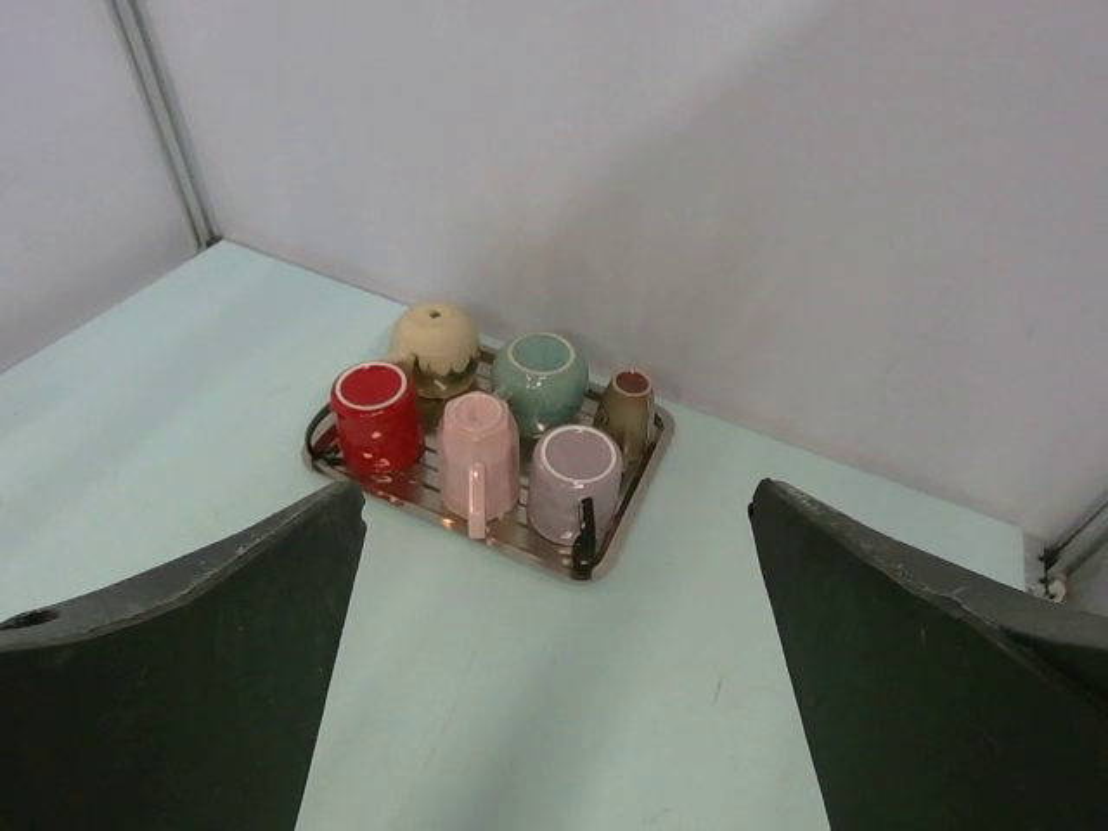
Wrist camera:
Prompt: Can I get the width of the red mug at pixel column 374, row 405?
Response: About 8.0 cm

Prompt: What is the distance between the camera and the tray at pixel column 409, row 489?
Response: About 68.5 cm

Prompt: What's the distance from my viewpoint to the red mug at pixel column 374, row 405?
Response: About 64.9 cm

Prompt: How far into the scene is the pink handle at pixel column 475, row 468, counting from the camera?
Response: About 60.4 cm

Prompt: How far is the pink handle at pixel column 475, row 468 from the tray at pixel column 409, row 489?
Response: About 11.5 cm

